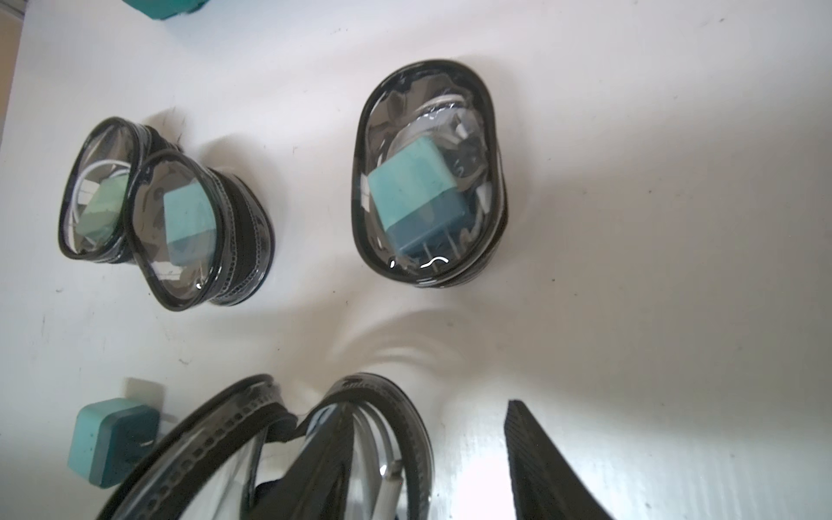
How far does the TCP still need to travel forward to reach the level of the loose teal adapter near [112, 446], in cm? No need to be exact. About 6 centimetres.
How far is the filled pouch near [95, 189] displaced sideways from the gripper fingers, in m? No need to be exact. 0.25 metres to the left.
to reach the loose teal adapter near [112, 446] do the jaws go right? No.
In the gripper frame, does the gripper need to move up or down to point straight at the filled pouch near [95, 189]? Up.
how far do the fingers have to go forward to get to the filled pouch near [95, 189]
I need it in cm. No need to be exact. About 15 centimetres.
